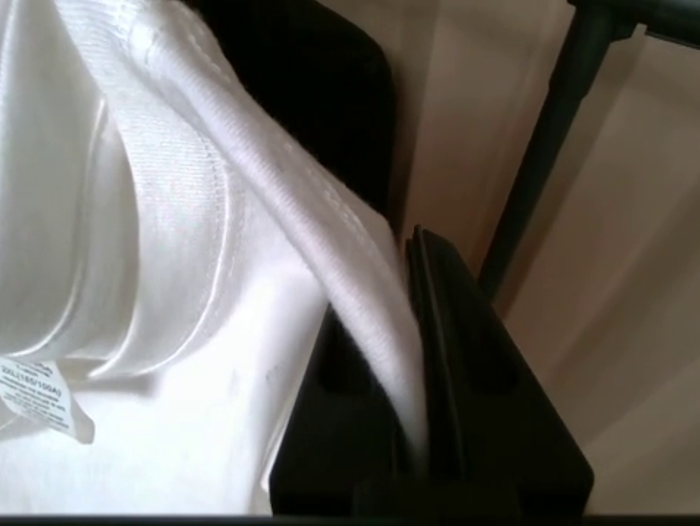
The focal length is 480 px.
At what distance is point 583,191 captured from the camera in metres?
0.546

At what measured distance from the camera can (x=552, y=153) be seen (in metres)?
0.273

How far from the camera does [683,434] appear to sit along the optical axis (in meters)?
0.710

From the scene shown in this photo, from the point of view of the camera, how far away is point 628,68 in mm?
435

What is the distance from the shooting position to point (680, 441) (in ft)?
2.379

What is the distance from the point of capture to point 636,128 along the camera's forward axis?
47.2 cm

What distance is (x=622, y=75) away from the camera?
1.449 ft

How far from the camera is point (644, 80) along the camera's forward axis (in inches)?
17.15

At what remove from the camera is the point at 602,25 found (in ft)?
0.730
